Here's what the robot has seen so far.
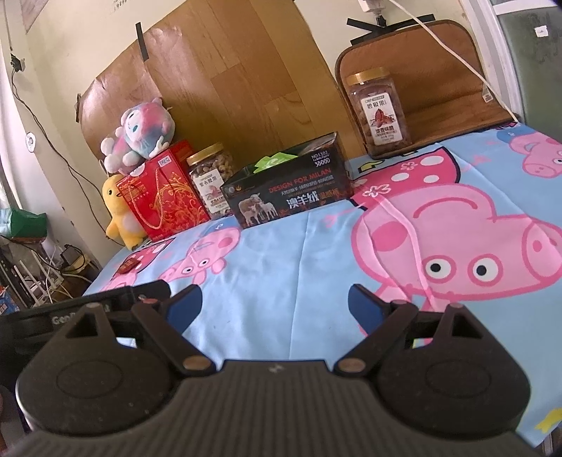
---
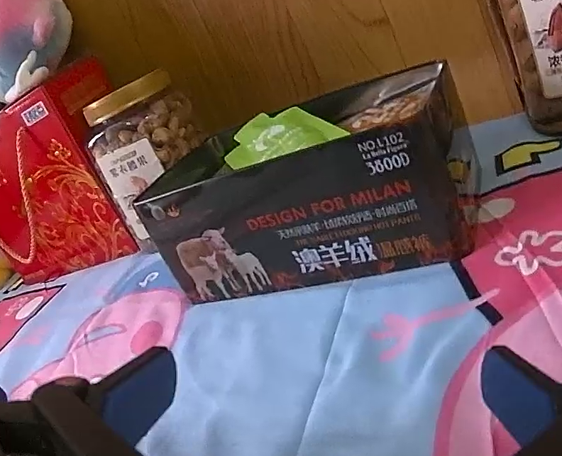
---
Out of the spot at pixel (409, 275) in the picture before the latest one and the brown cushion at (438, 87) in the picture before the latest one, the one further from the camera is the brown cushion at (438, 87) in the picture before the latest one.
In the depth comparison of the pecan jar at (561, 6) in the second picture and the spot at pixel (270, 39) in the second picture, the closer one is the pecan jar at (561, 6) in the second picture.
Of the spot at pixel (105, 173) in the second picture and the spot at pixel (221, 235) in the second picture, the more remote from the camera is the spot at pixel (105, 173) in the second picture.
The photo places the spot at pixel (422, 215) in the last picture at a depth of 26.3 cm.
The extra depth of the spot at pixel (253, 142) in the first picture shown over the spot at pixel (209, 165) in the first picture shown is 9.1 cm.
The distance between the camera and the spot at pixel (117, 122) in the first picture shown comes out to 63.3 cm.
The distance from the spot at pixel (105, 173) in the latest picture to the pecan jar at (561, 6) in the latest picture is 39.9 cm.
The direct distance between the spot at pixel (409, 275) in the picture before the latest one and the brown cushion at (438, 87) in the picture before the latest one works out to 50.1 cm.
